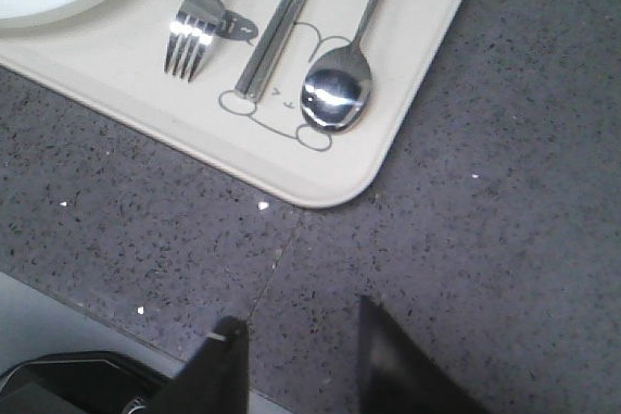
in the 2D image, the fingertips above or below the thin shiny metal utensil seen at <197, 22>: Below.
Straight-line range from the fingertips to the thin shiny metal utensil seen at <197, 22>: 23.0 cm.
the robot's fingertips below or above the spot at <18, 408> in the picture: Above.
